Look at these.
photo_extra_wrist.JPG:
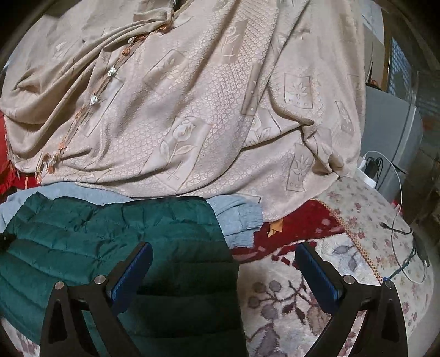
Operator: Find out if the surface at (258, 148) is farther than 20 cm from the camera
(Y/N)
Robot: Y
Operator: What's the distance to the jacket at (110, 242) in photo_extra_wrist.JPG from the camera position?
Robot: approximately 19.2 cm
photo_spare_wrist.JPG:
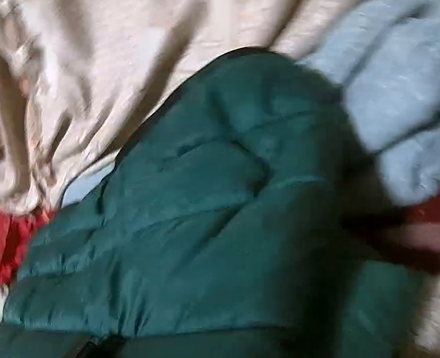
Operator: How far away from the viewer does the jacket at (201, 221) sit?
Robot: approximately 10.7 cm
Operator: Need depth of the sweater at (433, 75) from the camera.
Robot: approximately 10.4 cm
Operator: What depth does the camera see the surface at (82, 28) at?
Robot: approximately 32.4 cm
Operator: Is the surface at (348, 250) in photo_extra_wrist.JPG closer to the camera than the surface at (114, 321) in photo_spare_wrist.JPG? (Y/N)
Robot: N
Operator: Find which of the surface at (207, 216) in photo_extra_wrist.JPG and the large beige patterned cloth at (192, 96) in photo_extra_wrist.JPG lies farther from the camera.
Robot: the large beige patterned cloth at (192, 96) in photo_extra_wrist.JPG
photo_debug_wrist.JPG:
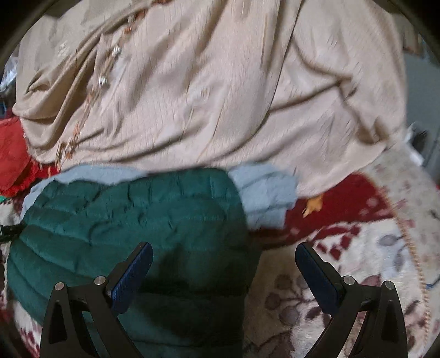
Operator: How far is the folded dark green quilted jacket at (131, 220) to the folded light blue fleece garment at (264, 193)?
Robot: approximately 20.2 cm
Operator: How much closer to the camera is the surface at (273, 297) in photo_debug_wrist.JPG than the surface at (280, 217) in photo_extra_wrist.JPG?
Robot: 22.8 cm
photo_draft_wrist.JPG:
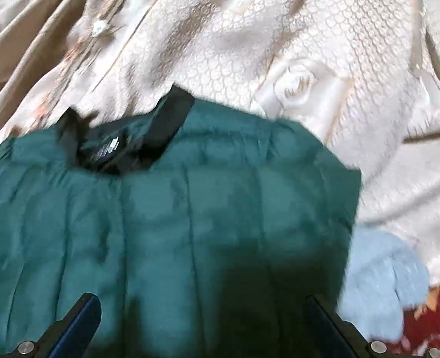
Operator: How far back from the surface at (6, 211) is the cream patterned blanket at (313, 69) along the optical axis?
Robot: approximately 8.3 cm
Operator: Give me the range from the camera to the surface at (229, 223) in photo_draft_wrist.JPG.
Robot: approximately 16.1 cm
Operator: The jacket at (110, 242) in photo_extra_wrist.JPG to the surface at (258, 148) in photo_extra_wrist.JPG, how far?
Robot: approximately 37.1 cm
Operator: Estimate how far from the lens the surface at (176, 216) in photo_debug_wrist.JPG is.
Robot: approximately 19.8 cm
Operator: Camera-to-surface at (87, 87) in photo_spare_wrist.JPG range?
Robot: approximately 35.5 cm
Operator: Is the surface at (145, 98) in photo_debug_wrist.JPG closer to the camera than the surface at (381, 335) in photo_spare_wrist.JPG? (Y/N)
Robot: N
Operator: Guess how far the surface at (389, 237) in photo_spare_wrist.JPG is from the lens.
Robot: approximately 12.4 cm
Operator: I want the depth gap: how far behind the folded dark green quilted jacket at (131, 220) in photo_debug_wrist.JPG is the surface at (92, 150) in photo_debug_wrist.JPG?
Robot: approximately 12.8 cm
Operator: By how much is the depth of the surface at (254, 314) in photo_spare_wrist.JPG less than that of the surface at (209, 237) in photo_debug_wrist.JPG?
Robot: 10.4 cm
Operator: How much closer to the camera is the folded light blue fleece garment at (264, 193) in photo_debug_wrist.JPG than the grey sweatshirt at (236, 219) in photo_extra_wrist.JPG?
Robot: 6.6 cm
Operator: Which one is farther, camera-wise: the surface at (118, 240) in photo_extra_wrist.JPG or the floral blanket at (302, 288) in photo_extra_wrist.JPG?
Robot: the floral blanket at (302, 288) in photo_extra_wrist.JPG
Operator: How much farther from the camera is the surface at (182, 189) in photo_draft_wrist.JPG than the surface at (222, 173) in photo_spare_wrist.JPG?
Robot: 5.6 cm
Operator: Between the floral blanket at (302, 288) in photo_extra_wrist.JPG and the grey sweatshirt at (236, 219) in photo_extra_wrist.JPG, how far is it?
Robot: approximately 19.7 cm
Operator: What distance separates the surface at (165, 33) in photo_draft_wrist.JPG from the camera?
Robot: approximately 25.3 cm
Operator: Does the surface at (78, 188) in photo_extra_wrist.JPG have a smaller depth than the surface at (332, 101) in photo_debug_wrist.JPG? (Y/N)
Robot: N
